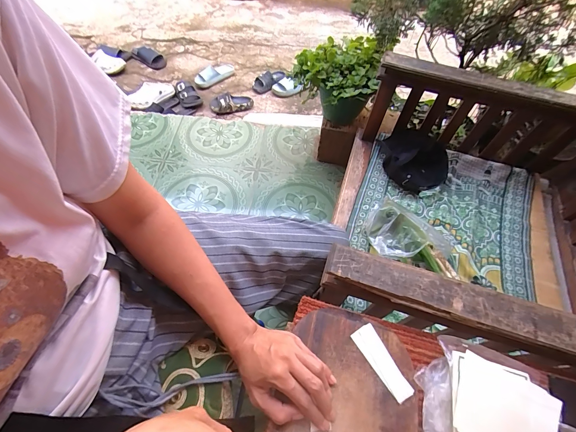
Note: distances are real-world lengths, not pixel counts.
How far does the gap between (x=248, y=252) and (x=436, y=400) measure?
31.7 cm

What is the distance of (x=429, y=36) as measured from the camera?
93.9 centimetres

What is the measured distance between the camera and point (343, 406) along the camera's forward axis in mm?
366

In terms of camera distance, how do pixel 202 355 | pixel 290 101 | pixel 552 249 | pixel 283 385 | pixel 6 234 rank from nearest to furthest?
pixel 6 234 → pixel 283 385 → pixel 202 355 → pixel 552 249 → pixel 290 101

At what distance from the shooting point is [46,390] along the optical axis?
261 mm

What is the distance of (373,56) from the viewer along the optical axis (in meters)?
0.998

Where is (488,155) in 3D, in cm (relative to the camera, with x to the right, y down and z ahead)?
(64.0, -19.2, 92.3)

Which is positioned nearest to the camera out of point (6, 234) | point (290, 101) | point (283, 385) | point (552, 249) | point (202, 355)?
point (6, 234)

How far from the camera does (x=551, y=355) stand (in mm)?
421

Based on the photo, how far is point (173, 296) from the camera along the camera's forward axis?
38.8cm

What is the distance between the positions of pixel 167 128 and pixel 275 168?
566 mm

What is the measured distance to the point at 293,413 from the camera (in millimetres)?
345

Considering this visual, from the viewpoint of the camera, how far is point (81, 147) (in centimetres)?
25.6

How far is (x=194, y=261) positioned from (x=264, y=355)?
0.149 m

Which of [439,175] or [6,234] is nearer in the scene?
[6,234]

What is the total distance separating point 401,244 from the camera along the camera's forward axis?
0.703m

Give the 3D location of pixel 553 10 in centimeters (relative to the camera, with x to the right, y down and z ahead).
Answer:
(74.2, -57.4, 80.6)

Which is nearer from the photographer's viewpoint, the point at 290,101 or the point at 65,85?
the point at 65,85

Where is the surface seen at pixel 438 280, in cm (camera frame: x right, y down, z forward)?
(23.0, 9.9, 44.2)

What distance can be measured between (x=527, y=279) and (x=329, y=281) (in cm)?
59.6

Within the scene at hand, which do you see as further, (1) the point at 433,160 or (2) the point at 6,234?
(1) the point at 433,160

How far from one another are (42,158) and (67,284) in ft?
0.370

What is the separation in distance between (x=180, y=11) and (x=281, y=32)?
0.814 m
